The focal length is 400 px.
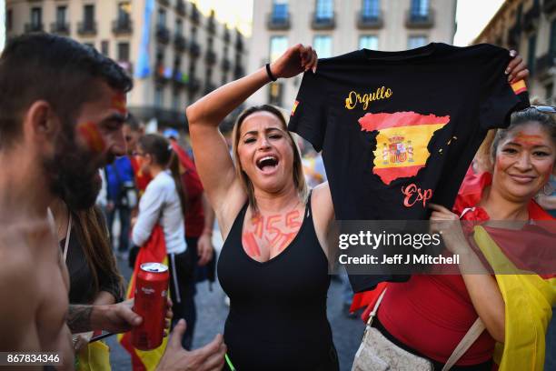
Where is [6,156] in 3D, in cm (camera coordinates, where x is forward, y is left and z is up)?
(105, 72, 8)

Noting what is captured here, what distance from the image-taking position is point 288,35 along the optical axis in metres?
25.4

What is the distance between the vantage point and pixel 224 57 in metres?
40.1

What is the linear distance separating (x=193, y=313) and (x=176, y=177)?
1.23 m

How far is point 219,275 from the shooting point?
1.85 metres

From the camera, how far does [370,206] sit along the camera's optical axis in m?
1.91

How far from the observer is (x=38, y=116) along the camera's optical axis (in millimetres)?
1020

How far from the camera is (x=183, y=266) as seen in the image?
3457 mm

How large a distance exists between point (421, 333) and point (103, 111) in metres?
1.58

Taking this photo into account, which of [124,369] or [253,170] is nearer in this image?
[253,170]

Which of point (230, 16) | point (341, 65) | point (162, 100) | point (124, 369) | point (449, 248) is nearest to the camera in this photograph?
point (449, 248)

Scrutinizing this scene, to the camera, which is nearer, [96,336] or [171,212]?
[96,336]

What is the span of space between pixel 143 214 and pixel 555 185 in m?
3.03

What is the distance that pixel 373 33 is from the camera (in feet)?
81.8

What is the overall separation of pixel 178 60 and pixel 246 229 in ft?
110

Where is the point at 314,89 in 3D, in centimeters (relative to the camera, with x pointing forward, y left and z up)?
(201, -19, 49)

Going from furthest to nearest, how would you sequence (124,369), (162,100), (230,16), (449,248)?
1. (230,16)
2. (162,100)
3. (124,369)
4. (449,248)

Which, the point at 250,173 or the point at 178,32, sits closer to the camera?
the point at 250,173

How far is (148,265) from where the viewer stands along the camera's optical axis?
153cm

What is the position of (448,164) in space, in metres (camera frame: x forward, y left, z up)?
(1.84, -0.79, 0.10)

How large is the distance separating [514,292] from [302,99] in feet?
4.11

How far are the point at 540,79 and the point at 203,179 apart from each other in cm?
1980

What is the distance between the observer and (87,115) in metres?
1.09
